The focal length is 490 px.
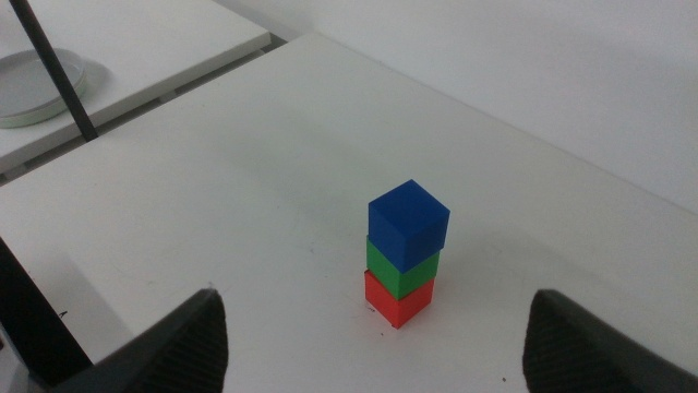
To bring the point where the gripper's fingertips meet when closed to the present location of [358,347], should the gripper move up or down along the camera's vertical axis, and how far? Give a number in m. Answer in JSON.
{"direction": "down", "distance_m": 0.114}

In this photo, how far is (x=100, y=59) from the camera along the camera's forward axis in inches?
33.62

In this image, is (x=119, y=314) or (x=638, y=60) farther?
(x=638, y=60)

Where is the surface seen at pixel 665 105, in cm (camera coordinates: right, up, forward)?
(37.5, 10.8, 57.2)

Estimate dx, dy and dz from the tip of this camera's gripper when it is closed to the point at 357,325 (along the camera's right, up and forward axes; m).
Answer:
(0.008, -0.097, 0.383)

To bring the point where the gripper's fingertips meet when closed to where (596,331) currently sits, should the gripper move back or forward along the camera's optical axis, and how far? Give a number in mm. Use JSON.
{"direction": "back", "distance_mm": 24}

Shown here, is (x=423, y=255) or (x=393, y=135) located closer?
(x=423, y=255)

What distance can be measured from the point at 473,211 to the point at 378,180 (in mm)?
128

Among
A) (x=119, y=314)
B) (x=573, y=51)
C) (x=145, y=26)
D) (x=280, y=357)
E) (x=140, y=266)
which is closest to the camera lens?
(x=280, y=357)

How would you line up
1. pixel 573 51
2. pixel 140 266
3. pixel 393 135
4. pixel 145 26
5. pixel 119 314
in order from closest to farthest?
1. pixel 119 314
2. pixel 140 266
3. pixel 573 51
4. pixel 393 135
5. pixel 145 26

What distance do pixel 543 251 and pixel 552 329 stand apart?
50.8 centimetres

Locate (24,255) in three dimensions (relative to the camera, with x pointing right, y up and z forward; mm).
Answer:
(-367, -66, 572)

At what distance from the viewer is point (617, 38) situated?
1.876 feet

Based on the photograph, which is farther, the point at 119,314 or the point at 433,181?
the point at 433,181

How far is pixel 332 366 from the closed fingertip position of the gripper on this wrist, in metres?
0.376

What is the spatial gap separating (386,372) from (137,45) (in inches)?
28.76

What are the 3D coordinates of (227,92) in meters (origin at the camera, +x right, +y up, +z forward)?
(-0.184, 0.171, 0.794)

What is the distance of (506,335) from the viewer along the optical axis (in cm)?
49.5

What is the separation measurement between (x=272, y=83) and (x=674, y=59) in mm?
553

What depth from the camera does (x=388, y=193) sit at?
433 mm

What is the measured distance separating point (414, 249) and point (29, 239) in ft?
1.521

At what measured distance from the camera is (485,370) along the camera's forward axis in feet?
1.538

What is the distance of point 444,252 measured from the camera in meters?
0.569

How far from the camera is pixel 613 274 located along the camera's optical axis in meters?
0.554

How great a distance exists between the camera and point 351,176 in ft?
2.156

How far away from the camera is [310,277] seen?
544 millimetres

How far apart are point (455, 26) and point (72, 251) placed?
1.922 ft
